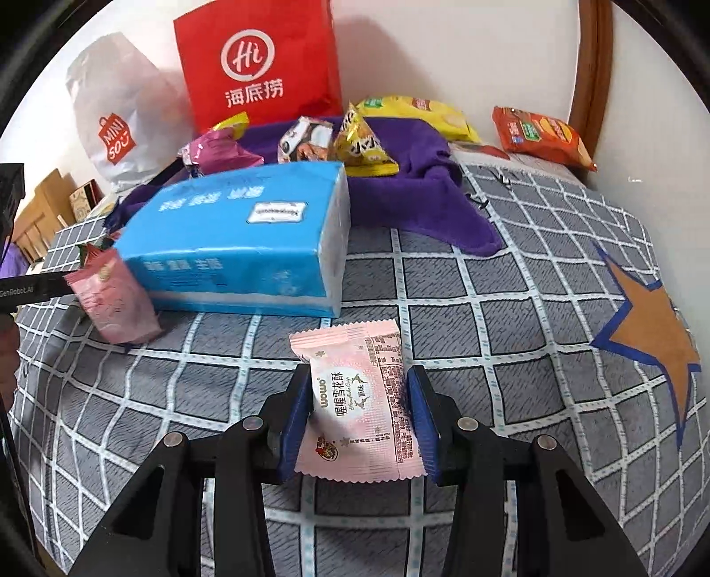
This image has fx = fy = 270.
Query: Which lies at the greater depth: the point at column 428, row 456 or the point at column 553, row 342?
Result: point at column 553, row 342
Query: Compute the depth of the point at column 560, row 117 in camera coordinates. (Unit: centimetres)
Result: 34.4
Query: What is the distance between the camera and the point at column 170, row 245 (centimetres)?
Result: 11.4
